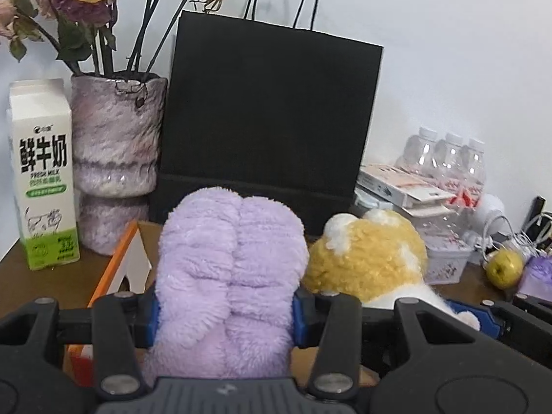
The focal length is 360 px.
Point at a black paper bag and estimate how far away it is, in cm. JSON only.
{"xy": [269, 107], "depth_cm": 41.8}
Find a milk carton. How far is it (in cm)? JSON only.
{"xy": [41, 144], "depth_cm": 36.7}
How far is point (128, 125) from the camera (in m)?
0.401
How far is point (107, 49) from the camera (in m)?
0.364
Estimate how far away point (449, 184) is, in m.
0.528
